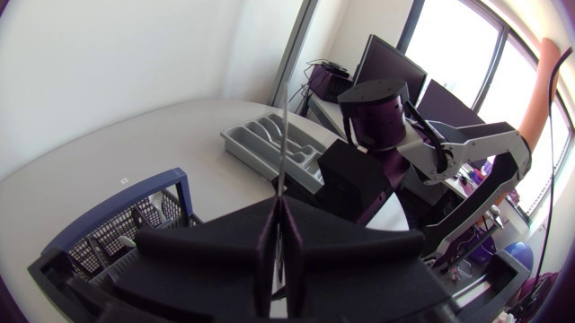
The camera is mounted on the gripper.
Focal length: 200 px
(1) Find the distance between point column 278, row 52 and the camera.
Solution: 46.9 inches.
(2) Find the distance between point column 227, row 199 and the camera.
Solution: 18.1 inches.
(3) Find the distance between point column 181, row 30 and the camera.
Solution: 23.0 inches.
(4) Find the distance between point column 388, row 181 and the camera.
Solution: 7.1 inches.
